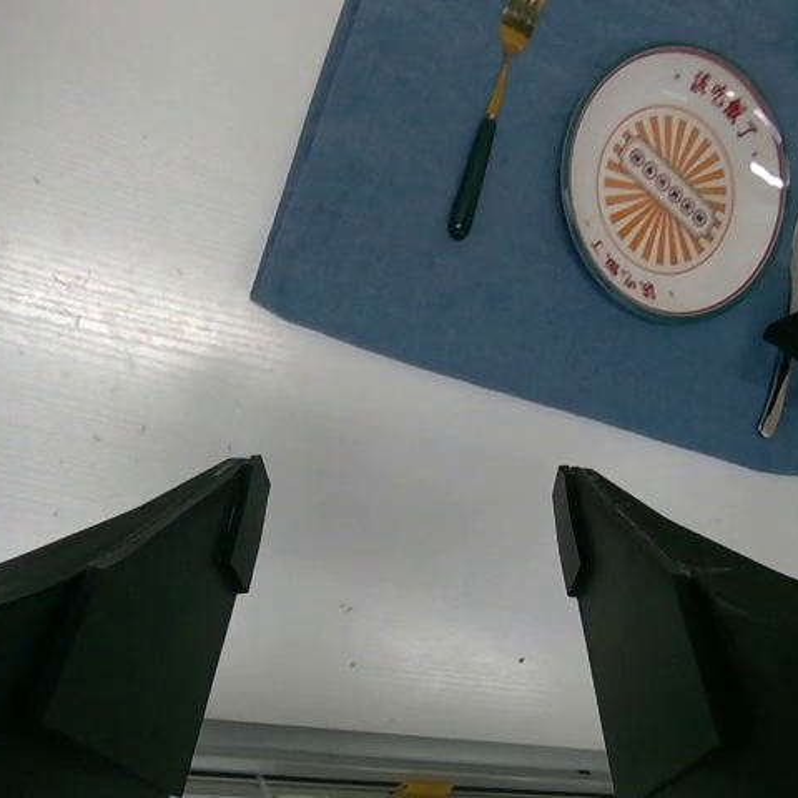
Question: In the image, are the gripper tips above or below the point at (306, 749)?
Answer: above

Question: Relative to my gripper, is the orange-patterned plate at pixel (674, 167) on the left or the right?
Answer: right

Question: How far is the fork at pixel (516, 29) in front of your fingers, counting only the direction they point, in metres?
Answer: 0.395

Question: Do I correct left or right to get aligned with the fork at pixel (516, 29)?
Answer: right

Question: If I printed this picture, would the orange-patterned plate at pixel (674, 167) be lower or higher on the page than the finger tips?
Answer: higher

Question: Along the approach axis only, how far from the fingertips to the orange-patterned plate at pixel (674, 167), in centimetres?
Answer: 36.9

